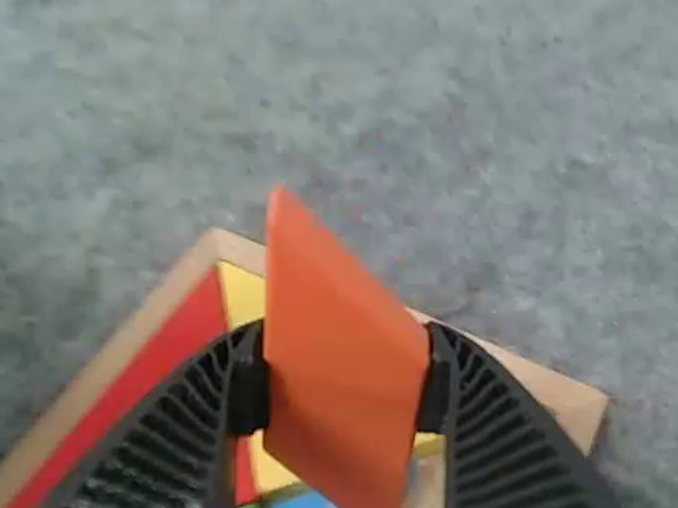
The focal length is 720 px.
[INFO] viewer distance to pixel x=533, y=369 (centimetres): 18
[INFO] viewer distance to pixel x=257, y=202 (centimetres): 24
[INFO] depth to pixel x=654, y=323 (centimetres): 20
